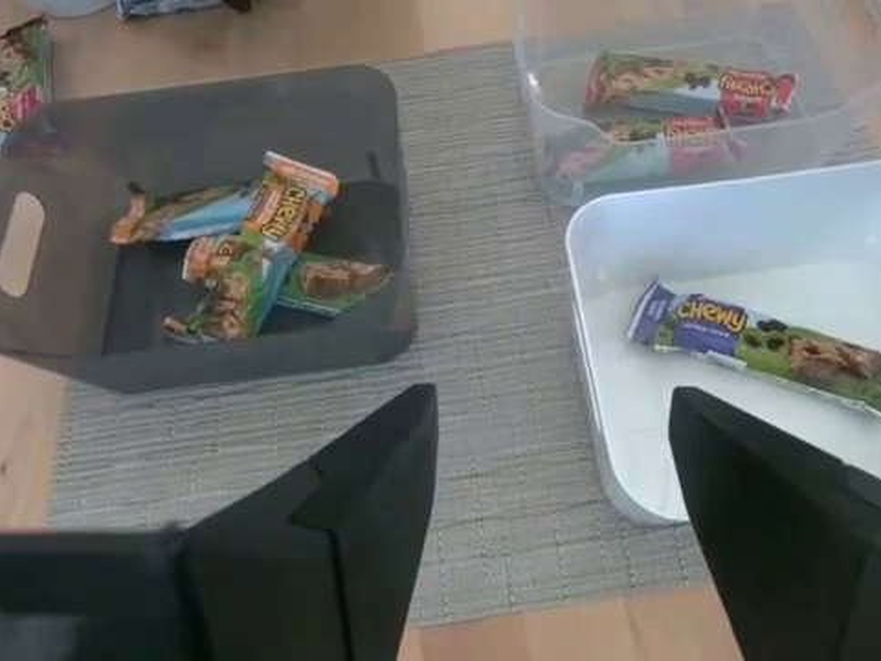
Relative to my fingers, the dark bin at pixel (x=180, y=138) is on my left.
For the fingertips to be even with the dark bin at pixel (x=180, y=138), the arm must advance 24.4cm.
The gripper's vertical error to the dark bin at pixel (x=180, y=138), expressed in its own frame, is 4.2cm up.
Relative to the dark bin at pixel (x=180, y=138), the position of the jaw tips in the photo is lower.
